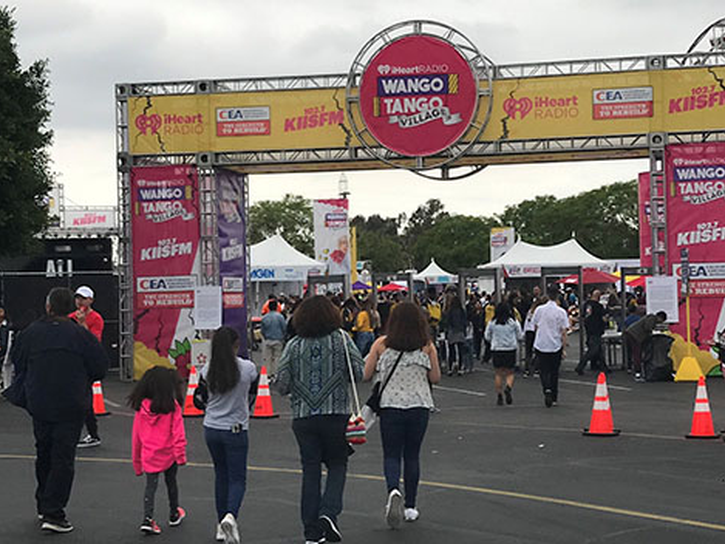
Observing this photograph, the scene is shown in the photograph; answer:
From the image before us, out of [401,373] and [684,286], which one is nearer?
[401,373]

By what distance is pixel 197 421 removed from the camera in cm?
1729

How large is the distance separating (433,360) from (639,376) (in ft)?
51.1

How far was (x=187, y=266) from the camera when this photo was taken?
2609 cm

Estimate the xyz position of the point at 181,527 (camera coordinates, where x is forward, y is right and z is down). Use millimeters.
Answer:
(9316, -1392, 1971)

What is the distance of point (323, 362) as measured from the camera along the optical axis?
8.17 m

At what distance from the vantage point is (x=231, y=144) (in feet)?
85.3

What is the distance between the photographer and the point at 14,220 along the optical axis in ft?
96.3

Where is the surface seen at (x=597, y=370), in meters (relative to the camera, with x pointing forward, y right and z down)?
(25.90, 5.10, 2.13)

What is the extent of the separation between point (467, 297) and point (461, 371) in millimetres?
5042

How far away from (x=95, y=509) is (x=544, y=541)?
3999 mm

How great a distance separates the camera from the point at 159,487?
11323mm

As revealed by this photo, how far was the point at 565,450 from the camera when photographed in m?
13.3

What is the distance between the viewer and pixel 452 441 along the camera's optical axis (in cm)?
1448

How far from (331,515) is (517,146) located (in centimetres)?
1756

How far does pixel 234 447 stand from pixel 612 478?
14.2 feet

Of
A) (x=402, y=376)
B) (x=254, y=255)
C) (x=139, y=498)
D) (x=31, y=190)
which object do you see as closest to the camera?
(x=402, y=376)

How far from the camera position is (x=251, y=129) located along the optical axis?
25888 mm

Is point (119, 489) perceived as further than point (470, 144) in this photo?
No

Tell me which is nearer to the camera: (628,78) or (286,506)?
(286,506)

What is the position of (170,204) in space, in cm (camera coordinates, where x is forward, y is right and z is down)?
(2615, -414, -145)

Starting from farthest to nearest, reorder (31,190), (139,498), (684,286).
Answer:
(31,190)
(684,286)
(139,498)

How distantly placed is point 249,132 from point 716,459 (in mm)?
15589
